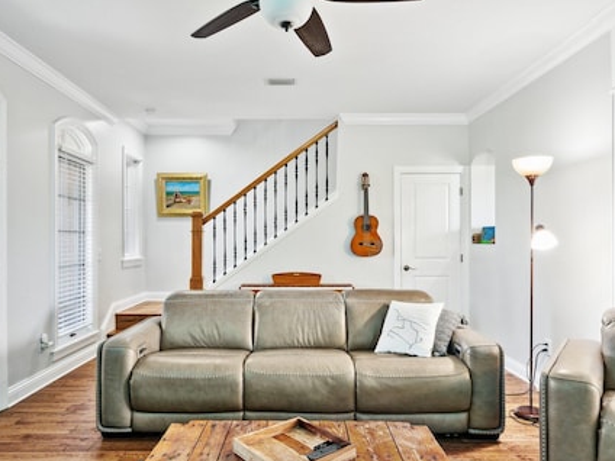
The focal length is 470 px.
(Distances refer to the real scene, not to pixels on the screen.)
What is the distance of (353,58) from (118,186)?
3.25 m

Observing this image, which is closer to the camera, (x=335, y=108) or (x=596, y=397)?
(x=596, y=397)

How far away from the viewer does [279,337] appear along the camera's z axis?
3.44 m

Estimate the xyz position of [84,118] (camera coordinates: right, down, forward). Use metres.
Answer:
(-2.25, -1.13, 4.83)

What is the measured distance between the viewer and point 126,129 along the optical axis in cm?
593

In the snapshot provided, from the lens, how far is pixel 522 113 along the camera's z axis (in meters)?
4.27

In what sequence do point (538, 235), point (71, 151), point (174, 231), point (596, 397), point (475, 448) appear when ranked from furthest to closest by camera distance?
point (174, 231) > point (71, 151) > point (538, 235) > point (475, 448) > point (596, 397)

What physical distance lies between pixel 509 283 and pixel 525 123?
4.83 ft

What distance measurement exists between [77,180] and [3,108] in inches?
50.3

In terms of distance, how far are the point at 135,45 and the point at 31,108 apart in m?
1.07

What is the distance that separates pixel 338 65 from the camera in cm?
403

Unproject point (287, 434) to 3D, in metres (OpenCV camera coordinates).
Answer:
(-0.08, 0.86, 1.96)

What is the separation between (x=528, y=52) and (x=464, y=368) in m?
2.49

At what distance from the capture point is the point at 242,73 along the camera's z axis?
4241mm

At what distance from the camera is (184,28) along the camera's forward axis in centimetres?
332

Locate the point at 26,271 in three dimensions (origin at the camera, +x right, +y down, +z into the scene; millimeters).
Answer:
(-2249, 335, 3785)

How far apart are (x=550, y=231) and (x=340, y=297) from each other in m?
1.77

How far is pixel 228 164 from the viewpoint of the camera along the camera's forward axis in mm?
6520

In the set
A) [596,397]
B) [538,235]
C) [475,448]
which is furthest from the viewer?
[538,235]

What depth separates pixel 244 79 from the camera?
4402mm

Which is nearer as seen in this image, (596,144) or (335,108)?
(596,144)

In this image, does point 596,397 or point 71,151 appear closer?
point 596,397

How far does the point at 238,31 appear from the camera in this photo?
334 centimetres
